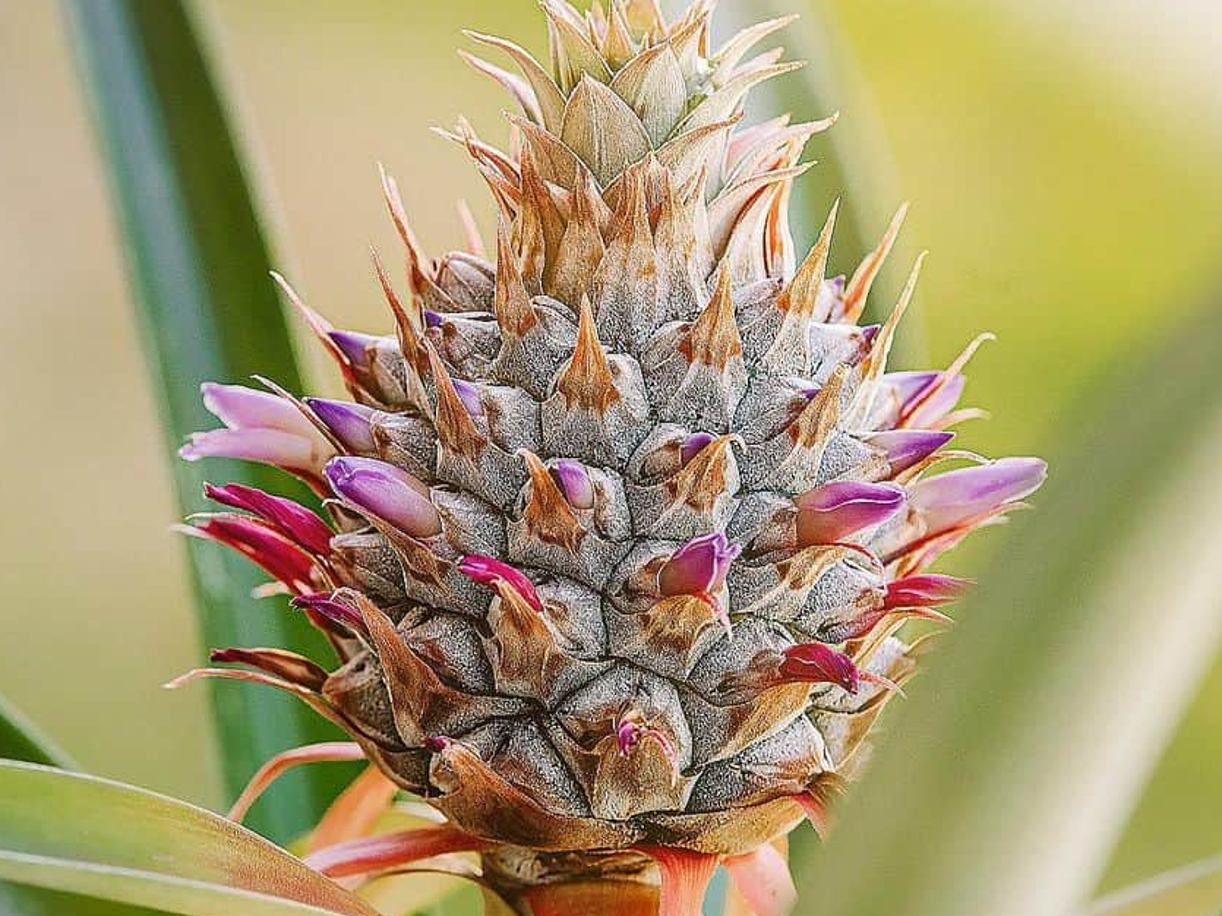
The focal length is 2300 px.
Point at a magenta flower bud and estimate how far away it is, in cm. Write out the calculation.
Location: (973, 490)
Opposite edges: (913, 509), (1045, 468)
Size in the image = sqrt((1045 - 913)^2 + (509 - 468)^2) = 138 px
Physical size: about 1.8 cm
Depth = focal length * physical size / size in the image = 2300 * 1.8 / 138 = 30.0 cm
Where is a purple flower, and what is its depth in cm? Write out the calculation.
Location: (385, 493)
Opposite edges: (327, 463), (439, 526)
Size in the image = sqrt((439 - 327)^2 + (526 - 463)^2) = 129 px
Physical size: about 1.6 cm
Depth = focal length * physical size / size in the image = 2300 * 1.6 / 129 = 28.5 cm
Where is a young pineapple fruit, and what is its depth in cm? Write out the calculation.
Location: (613, 477)
Opposite edges: (550, 868), (695, 3)
Size in the image = sqrt((695 - 550)^2 + (868 - 3)^2) = 877 px
Physical size: about 11.4 cm
Depth = focal length * physical size / size in the image = 2300 * 11.4 / 877 = 29.9 cm
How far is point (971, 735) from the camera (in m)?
0.193
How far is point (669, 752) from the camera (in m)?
0.284
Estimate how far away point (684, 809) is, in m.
0.292
